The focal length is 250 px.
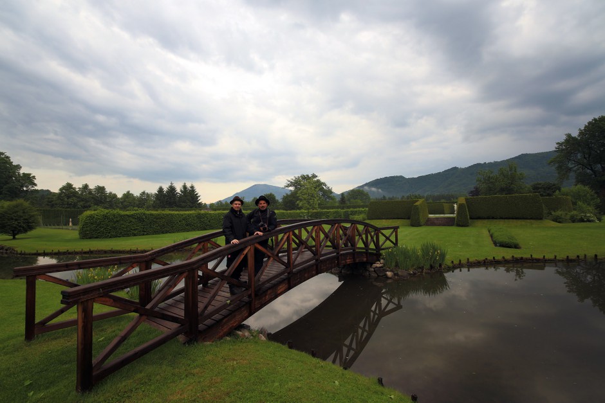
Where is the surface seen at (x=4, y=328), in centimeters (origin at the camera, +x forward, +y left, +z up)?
(469, 553, -236)

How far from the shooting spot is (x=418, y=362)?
5234 millimetres

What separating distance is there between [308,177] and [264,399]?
67.4m

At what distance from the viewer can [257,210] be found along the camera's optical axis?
21.5 feet

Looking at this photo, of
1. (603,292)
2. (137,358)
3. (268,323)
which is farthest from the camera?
(603,292)

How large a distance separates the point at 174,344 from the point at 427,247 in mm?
11531

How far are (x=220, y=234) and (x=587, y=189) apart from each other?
40682 mm

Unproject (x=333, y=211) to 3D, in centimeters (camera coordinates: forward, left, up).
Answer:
(3906, -483, -149)

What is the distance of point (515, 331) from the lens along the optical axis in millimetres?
6316

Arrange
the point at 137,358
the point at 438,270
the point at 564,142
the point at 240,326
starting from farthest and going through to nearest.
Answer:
1. the point at 564,142
2. the point at 438,270
3. the point at 240,326
4. the point at 137,358

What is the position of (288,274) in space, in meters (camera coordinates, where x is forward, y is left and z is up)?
(7.02, 0.38, -2.04)

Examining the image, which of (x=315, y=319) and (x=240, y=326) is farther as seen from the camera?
(x=315, y=319)

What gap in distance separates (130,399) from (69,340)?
2.32 meters

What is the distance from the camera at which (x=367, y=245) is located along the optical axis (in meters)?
11.7

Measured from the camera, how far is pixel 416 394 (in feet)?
13.7

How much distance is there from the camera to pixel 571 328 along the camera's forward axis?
6359 mm

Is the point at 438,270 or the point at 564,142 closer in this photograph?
the point at 438,270

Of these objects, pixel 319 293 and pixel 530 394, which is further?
pixel 319 293

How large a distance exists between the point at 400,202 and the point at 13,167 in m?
64.1

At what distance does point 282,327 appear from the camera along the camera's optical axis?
7.01 meters

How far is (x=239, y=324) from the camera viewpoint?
531 cm

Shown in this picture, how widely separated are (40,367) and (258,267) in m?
3.91

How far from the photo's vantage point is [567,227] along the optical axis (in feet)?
65.5
